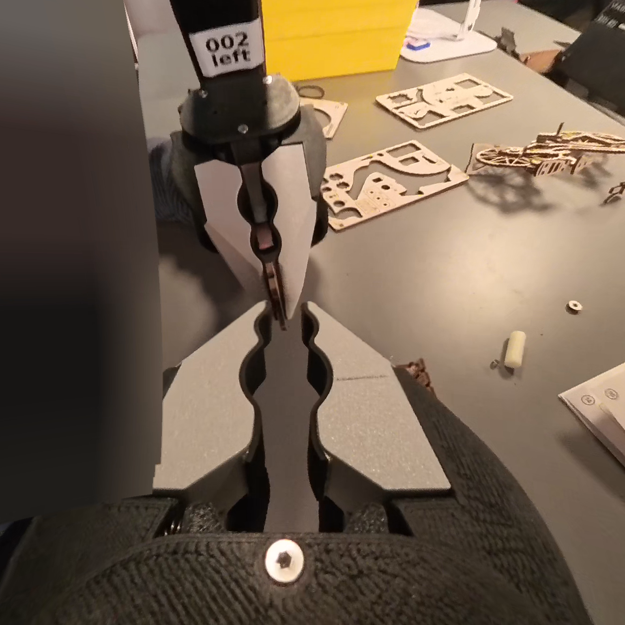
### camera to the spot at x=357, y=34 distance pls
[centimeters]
48.0 cm

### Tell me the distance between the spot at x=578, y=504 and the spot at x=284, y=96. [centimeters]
28.8 cm

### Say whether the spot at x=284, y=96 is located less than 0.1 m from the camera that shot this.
no

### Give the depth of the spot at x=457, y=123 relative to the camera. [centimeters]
44.4 cm

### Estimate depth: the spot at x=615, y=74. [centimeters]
54.5 cm

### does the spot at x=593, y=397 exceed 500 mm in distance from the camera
no

